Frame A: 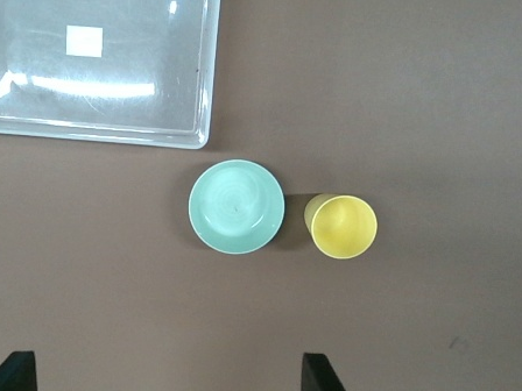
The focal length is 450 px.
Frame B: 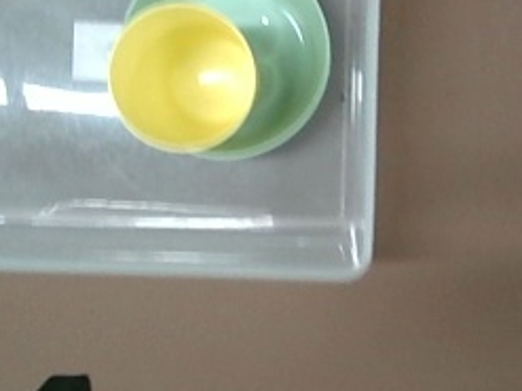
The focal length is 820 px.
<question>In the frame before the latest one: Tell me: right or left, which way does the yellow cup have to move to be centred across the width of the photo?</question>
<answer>left</answer>
